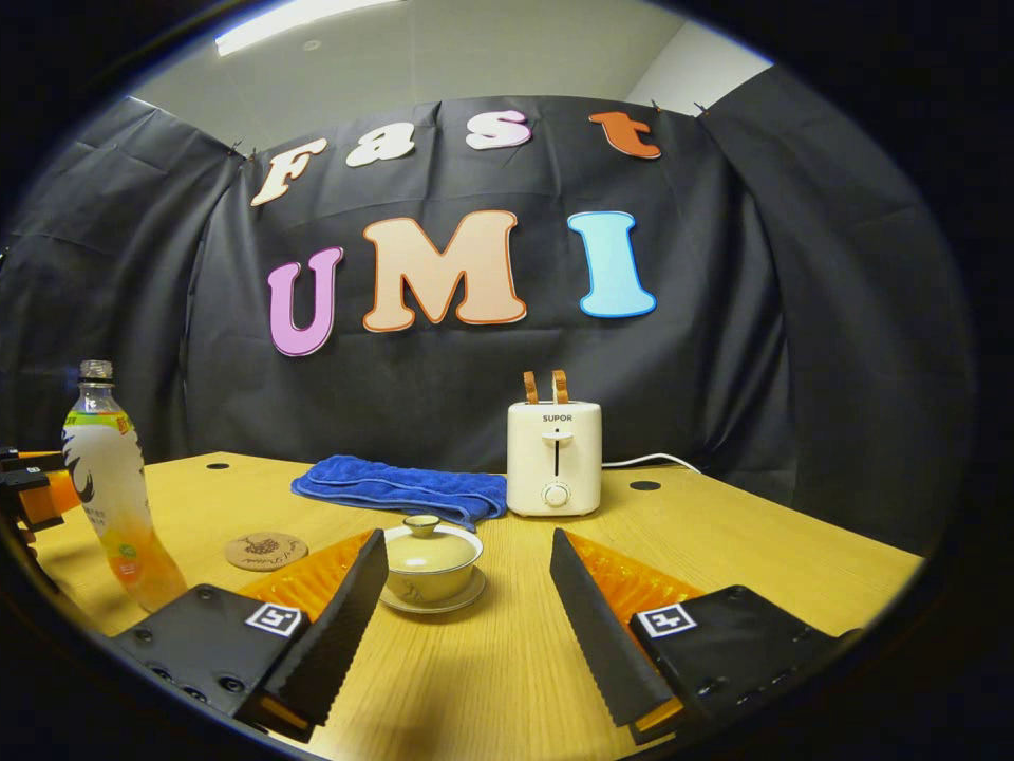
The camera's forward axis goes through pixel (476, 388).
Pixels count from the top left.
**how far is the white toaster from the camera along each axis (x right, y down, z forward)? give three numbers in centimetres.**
9.4, 5.6, 41.0

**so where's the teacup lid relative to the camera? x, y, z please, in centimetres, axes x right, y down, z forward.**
-3.3, 12.7, 20.8

